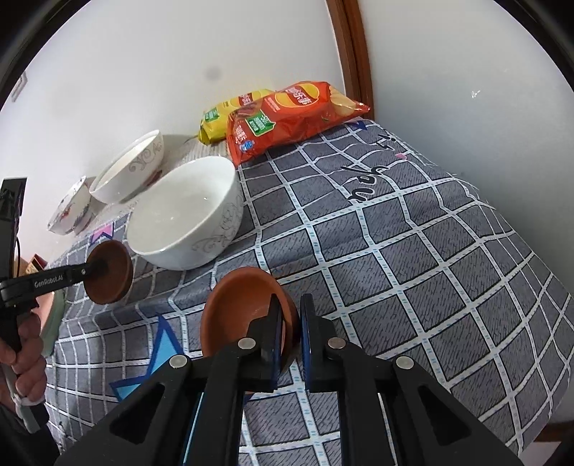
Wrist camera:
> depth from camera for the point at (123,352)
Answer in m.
0.156
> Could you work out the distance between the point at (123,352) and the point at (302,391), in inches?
7.1
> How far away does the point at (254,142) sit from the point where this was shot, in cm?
25.2
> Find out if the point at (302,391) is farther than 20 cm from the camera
No
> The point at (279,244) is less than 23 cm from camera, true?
Yes
